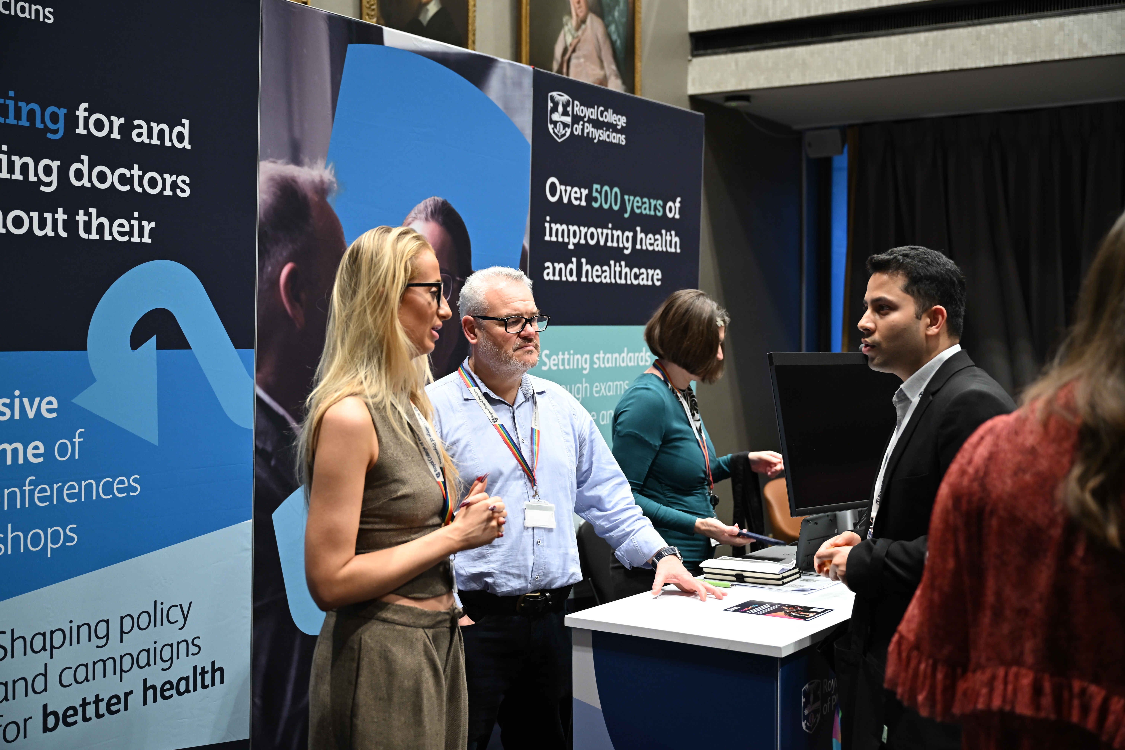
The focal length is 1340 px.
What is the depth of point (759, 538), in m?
3.415
